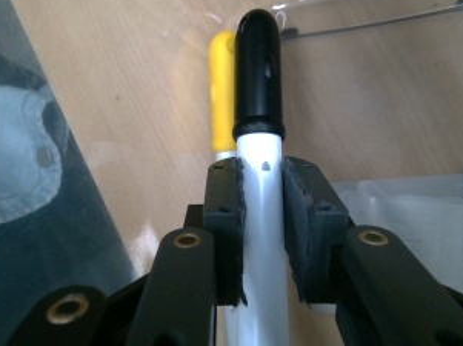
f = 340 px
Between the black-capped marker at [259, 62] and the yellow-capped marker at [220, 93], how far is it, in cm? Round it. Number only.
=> 3
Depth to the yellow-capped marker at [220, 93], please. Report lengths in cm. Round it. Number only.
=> 13
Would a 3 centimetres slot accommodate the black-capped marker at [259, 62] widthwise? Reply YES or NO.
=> YES
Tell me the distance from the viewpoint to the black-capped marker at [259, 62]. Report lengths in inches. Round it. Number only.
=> 4
